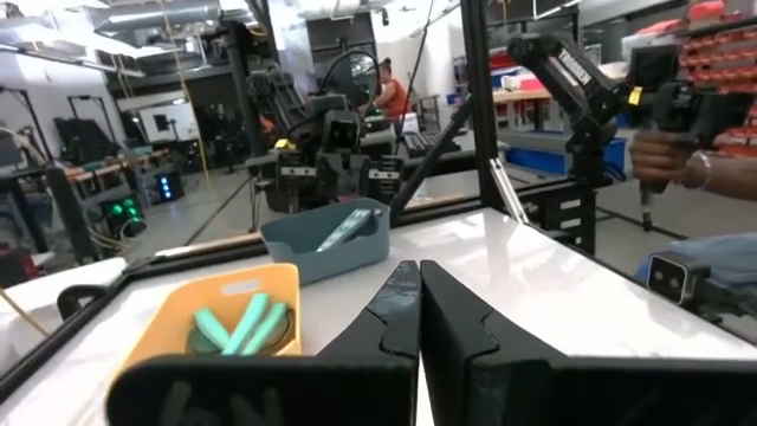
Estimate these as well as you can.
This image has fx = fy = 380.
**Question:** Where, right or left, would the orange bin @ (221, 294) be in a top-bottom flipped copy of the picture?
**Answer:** Left

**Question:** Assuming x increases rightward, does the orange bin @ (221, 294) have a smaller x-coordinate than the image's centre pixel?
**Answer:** Yes

